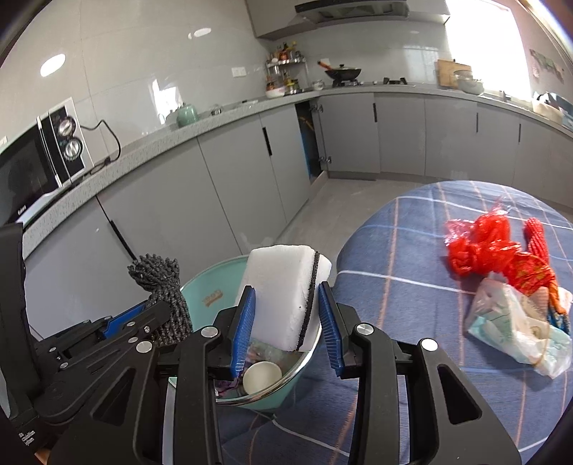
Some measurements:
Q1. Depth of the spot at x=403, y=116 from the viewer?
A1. 126.4 cm.

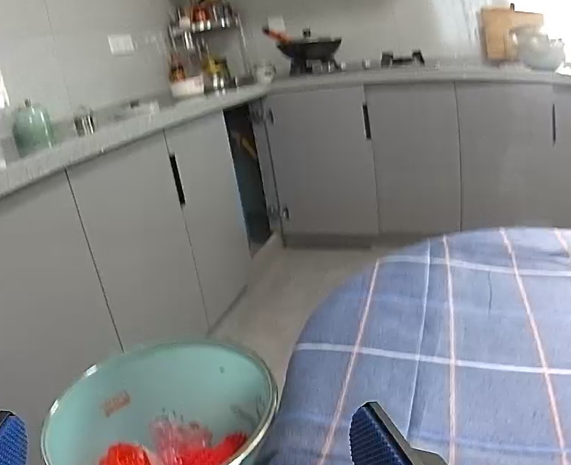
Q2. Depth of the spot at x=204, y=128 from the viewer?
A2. 140.4 cm.

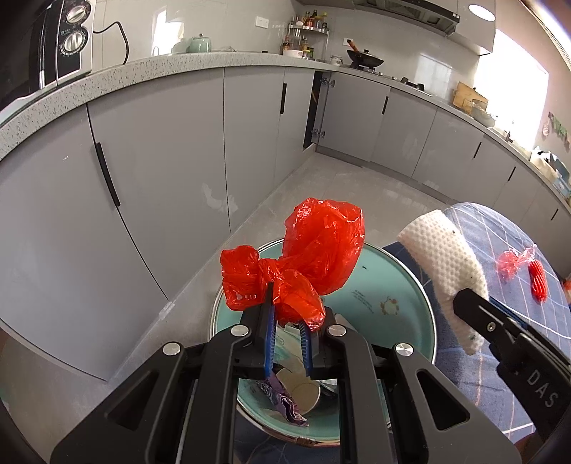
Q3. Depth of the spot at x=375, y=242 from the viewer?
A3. 114.7 cm.

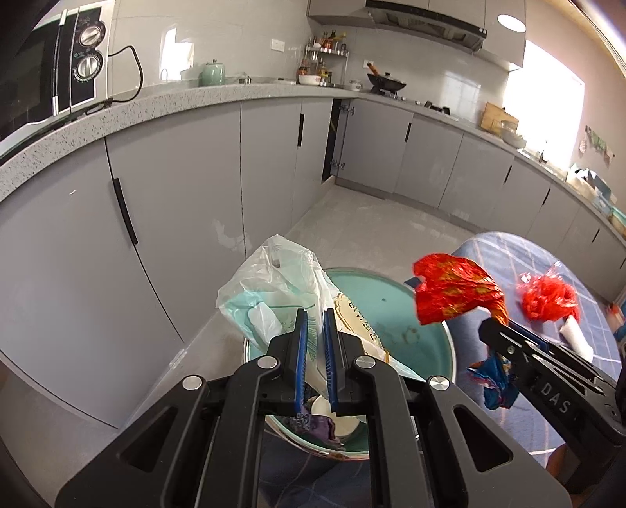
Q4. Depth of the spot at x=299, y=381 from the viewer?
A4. 7.1 cm.

